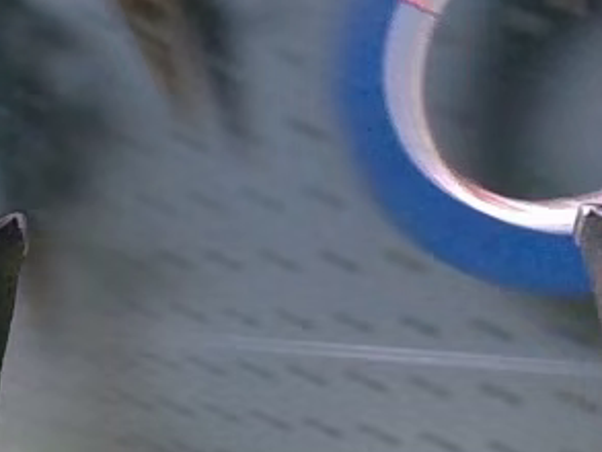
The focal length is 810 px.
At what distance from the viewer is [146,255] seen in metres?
0.329

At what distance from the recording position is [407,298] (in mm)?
285

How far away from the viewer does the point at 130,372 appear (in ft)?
1.219

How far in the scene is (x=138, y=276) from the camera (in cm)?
33.8

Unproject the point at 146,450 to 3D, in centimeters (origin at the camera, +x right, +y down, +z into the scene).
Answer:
(-7.4, 10.8, 38.8)

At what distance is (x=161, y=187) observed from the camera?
0.304 m

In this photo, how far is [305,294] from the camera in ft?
1.003

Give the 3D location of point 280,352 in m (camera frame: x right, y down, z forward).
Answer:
(-0.009, 0.050, 0.327)

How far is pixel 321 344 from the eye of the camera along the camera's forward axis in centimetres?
31.6

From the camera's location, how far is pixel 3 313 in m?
0.093

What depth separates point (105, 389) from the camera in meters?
0.384

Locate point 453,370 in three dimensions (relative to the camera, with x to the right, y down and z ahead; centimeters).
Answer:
(5.3, 5.1, 29.6)
